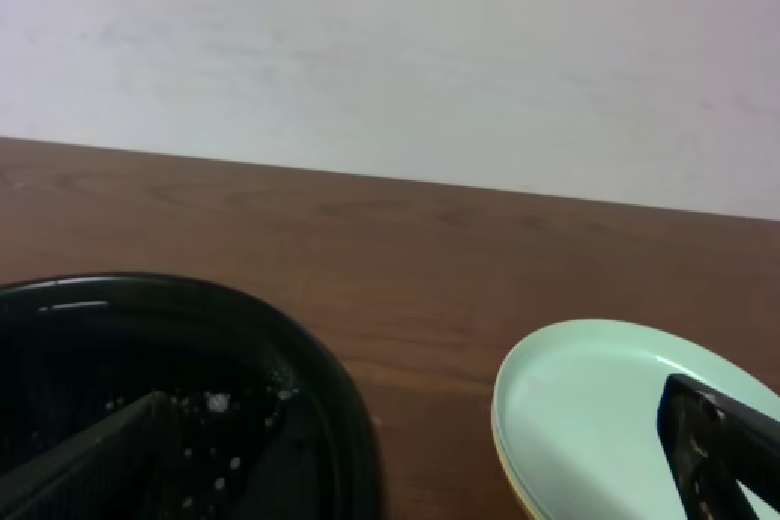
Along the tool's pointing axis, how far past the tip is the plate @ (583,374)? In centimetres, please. 20 centimetres
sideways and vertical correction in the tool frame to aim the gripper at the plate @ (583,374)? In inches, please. right 5 inches and down 6 inches
